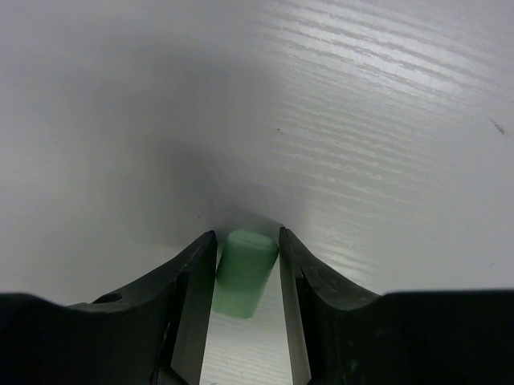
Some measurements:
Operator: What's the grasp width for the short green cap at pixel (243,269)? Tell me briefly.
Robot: Something like 2.3 cm.
